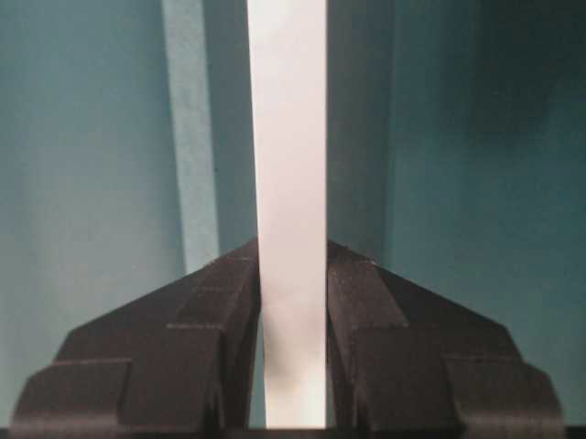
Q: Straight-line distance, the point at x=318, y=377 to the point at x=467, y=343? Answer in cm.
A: 6.0 cm
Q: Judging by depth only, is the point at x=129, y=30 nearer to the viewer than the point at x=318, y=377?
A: No
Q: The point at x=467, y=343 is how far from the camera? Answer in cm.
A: 8.4 cm
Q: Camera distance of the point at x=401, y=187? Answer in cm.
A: 19.4 cm
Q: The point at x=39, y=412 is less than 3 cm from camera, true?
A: No
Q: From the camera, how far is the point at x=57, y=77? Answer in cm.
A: 17.9 cm
